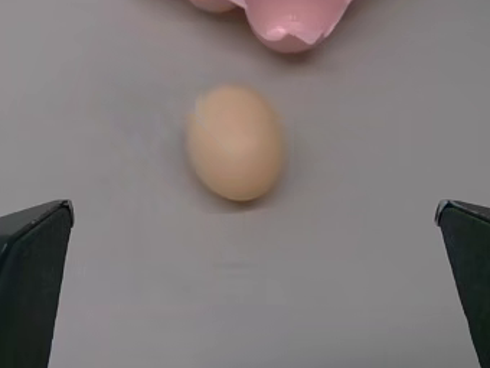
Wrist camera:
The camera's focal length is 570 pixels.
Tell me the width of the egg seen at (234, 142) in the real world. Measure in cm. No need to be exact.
4 centimetres
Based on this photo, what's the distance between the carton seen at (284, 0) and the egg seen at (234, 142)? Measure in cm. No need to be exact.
11 centimetres
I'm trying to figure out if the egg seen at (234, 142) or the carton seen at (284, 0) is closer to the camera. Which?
the egg
